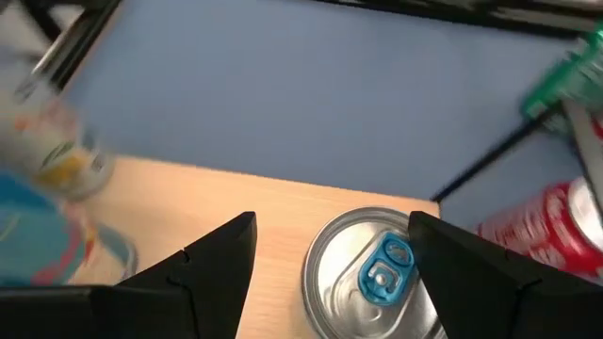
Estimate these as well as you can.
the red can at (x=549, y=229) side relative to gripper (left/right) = right
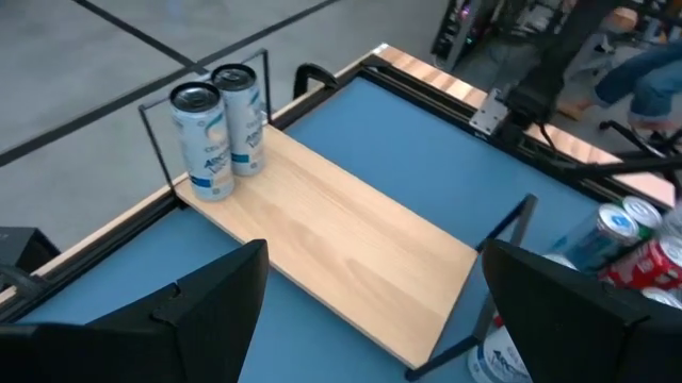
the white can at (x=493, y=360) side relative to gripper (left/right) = right
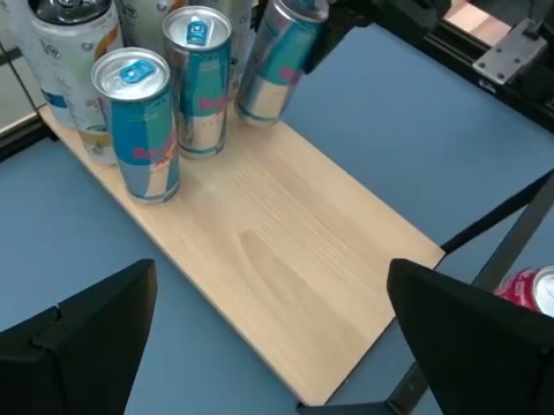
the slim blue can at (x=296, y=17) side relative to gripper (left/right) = right
